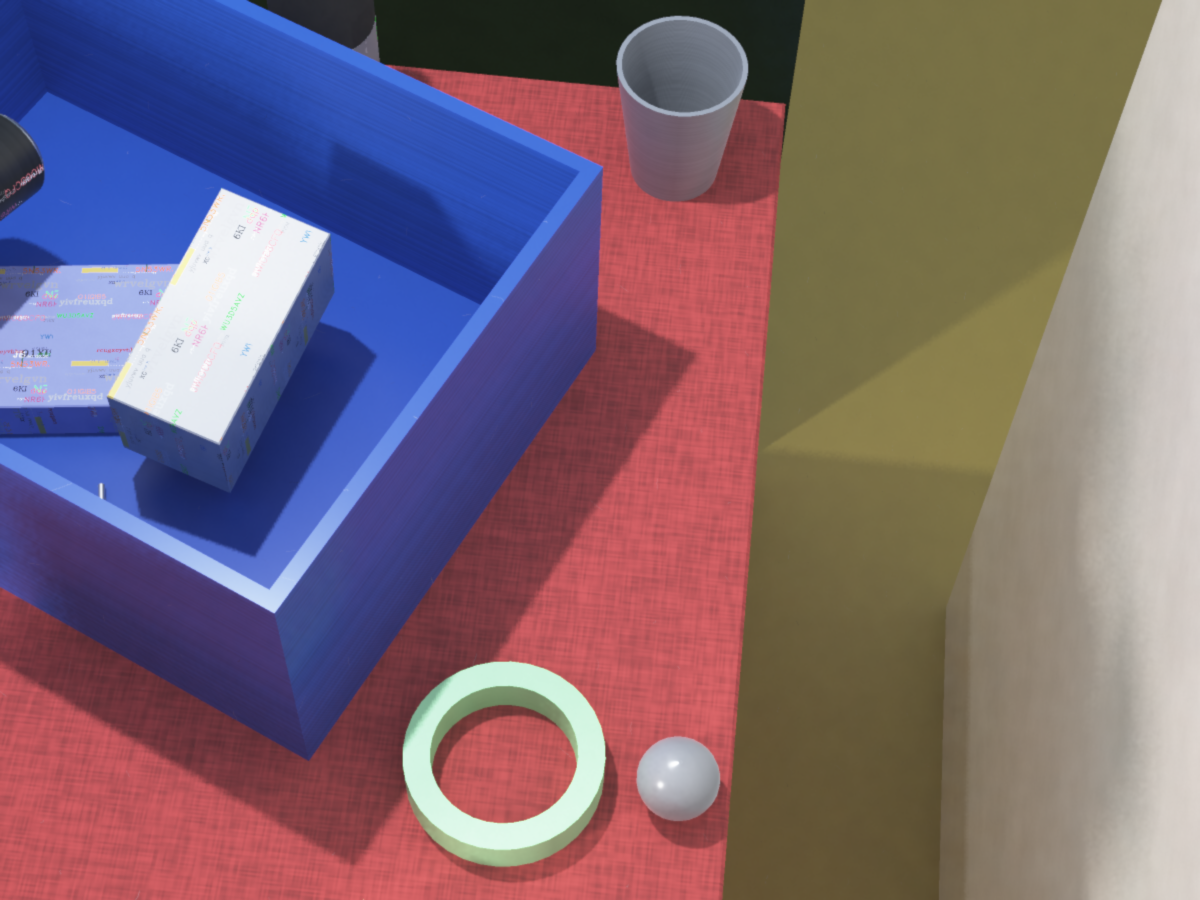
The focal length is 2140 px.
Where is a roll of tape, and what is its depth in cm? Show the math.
Pixel: (489, 693)
Opposite edges: (504, 662), (504, 865)
Size in the image = 865 - 662 = 203 px
True size: about 10.6 cm
Distance from the camera = focal length * true size / size in the image = 2140 * 10.6 / 203 = 111.7 cm
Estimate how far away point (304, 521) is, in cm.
118.8
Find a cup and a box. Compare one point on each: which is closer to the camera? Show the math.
Cup: at (679, 82), depth: about 130.4 cm
Box: at (223, 340), depth: about 112.2 cm
Compare the depths: 112.2 < 130.4
Answer: box
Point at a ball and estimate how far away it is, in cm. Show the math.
Pixel: (678, 778)
Opposite edges: (678, 737), (678, 820)
Size in the image = 820 - 737 = 83 px
True size: about 4.1 cm
Distance from the camera = focal length * true size / size in the image = 2140 * 4.1 / 83 = 105.7 cm
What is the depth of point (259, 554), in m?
1.177
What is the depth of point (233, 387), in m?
1.114
